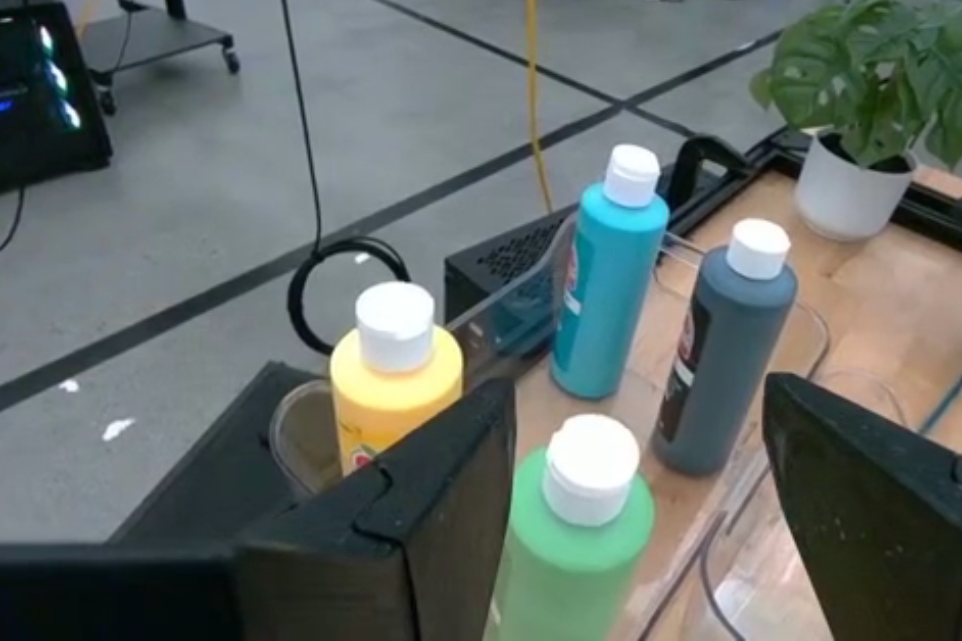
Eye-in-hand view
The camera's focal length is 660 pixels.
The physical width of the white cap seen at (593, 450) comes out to 0.027 m.
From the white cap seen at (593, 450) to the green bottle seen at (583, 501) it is 0.015 m.
